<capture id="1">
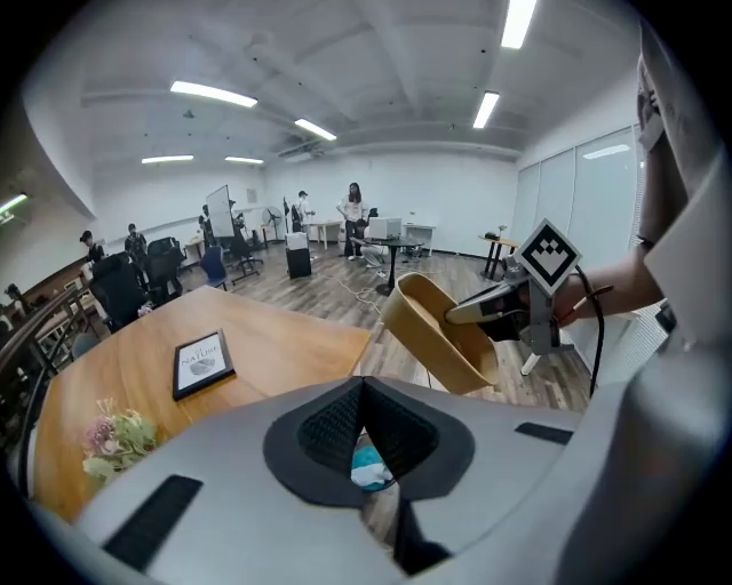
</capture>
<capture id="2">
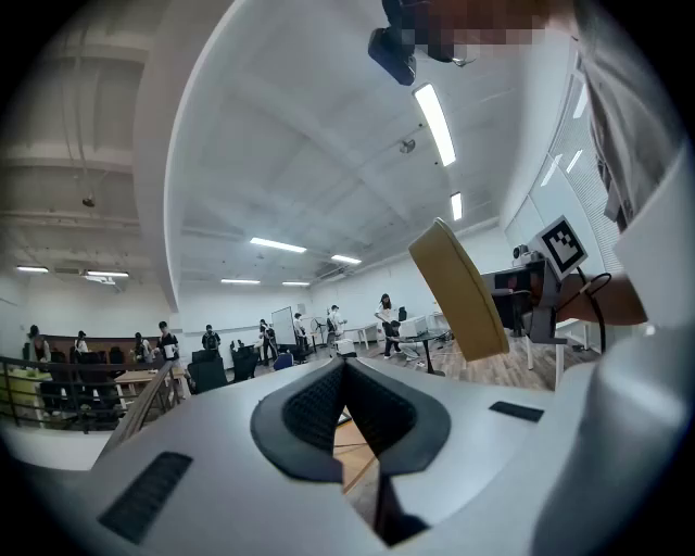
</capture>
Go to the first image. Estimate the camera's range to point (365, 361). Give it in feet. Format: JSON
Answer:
{"value_ft": 4.4}
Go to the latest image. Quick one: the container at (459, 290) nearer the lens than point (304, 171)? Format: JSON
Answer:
{"value": true}
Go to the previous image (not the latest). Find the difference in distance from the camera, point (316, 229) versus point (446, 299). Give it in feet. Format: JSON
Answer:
{"value_ft": 17.9}
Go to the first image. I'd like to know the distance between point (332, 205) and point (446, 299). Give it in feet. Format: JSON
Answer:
{"value_ft": 18.0}
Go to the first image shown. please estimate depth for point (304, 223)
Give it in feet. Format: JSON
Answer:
{"value_ft": 13.6}
